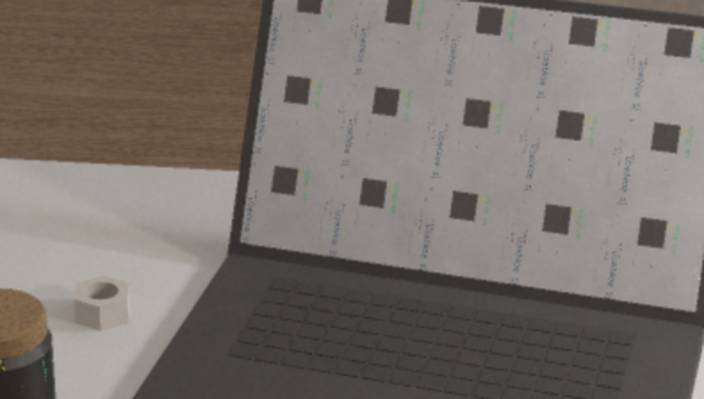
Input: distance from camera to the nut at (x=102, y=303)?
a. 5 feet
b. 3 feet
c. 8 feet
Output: a.
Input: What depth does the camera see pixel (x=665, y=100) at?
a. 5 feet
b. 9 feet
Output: a.
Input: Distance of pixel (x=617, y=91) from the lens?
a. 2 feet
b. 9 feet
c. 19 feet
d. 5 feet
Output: d.
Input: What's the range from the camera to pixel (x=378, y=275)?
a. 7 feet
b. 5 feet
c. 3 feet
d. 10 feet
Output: b.
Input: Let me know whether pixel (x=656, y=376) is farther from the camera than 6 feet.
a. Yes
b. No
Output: b.
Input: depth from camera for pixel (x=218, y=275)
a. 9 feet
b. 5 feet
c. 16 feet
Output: b.
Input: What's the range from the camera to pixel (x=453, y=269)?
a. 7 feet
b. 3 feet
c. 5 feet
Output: c.
